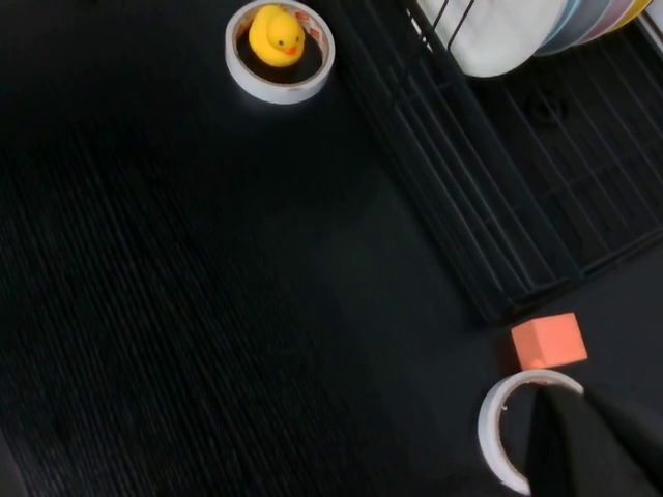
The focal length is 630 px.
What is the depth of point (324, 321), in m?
0.491
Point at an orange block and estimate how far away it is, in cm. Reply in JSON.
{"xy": [550, 340], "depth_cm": 48.6}
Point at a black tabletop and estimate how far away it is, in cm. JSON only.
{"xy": [185, 291], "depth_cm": 47.8}
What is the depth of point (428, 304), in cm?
51.3
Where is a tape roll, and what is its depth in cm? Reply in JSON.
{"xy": [509, 429], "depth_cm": 49.4}
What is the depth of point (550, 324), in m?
0.489
